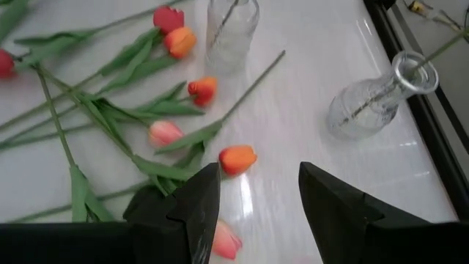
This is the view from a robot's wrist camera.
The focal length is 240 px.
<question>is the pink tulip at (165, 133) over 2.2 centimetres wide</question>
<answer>Yep.</answer>
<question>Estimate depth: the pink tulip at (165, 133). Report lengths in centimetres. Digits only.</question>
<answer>27.4</answer>
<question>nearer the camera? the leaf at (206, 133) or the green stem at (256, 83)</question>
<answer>leaf</answer>
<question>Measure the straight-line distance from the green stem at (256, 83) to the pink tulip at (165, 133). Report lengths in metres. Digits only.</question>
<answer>0.158</answer>
